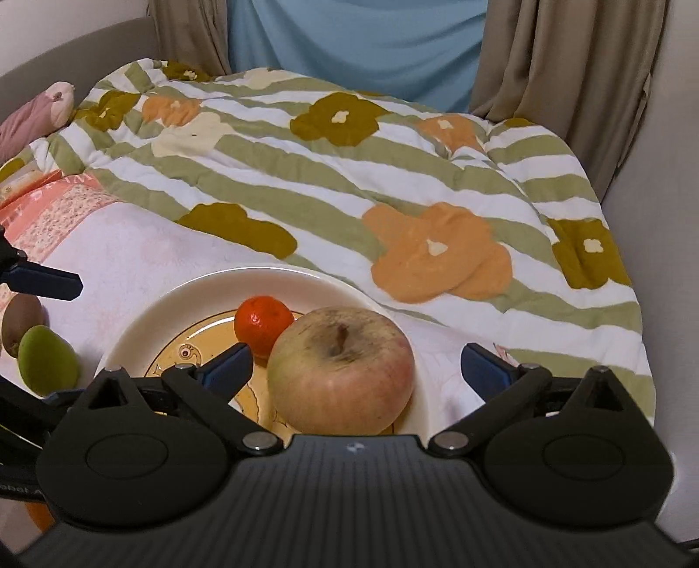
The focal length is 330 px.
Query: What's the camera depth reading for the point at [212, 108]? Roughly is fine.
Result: Roughly 85cm.
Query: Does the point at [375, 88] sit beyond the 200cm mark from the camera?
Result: No.
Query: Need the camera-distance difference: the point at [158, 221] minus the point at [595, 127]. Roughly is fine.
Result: Roughly -54cm.
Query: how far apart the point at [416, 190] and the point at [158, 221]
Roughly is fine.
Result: Roughly 48cm.
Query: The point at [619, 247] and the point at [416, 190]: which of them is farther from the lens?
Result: The point at [619, 247].
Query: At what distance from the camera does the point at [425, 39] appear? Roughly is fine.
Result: Roughly 101cm.
